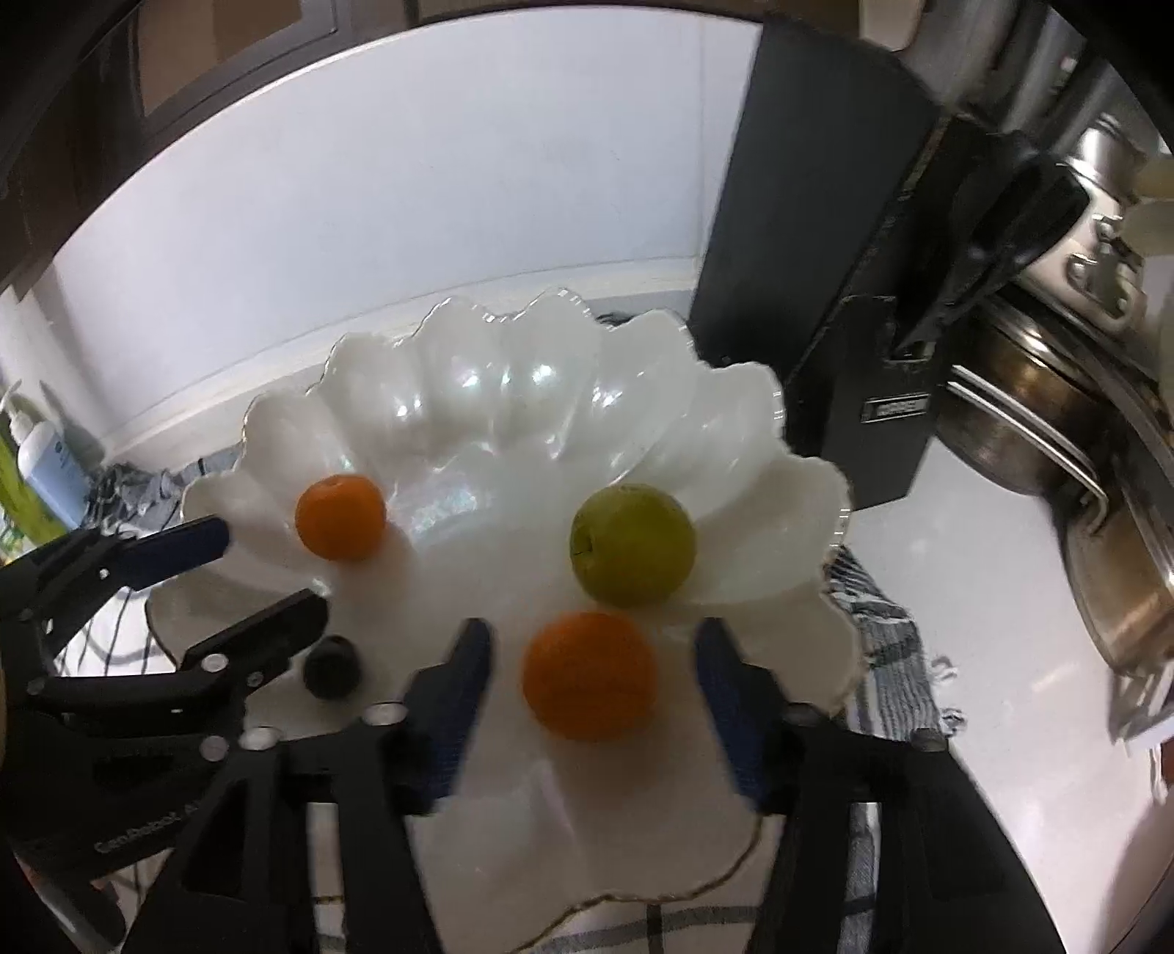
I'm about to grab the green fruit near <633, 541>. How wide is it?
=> Close to 4.7 centimeters.
